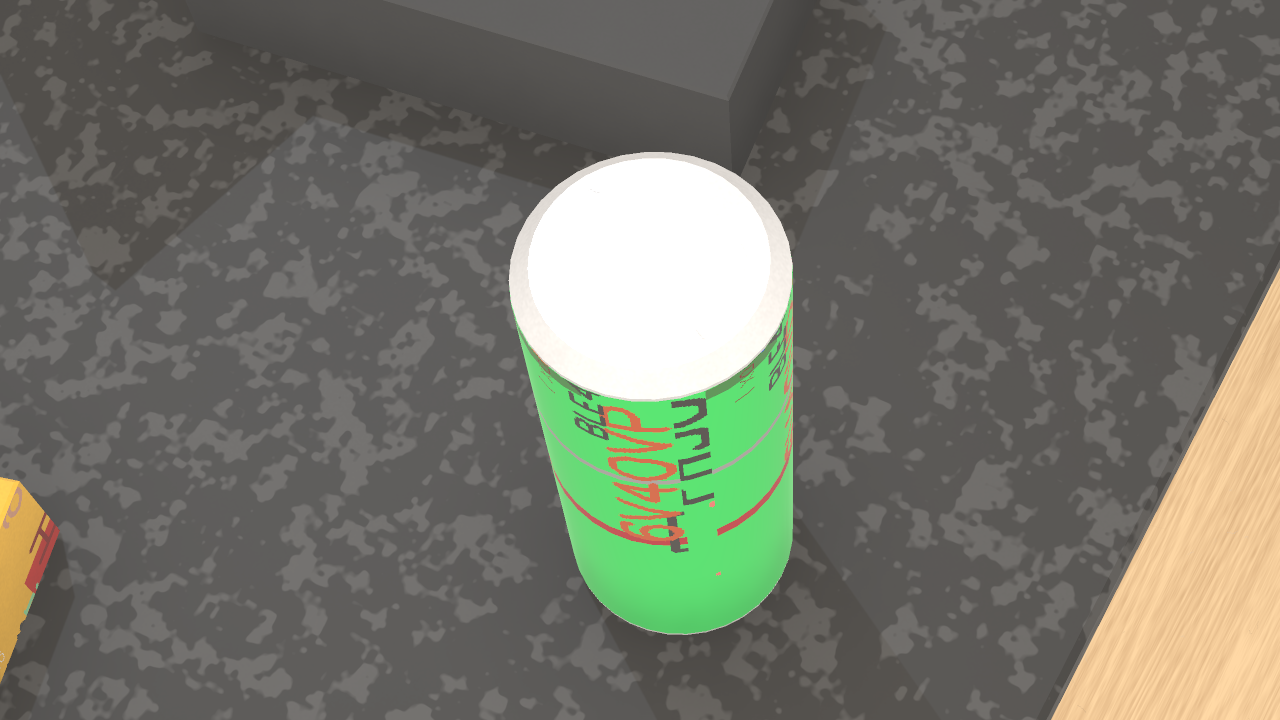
Q1. please estimate depth for the can at (664,383)
A1. 37.2 cm

Q2. Need depth of the spot at (875,399) from the camera.
A2. 51.4 cm

Q3. From where this photo was taken, how far away is the spot at (603,436)?
A3. 39.1 cm

Q4. What is the depth value of the spot at (794,70)?
A4. 56.0 cm

Q5. How much distance separates the camera from the spot at (911,516)?
A5. 49.9 cm

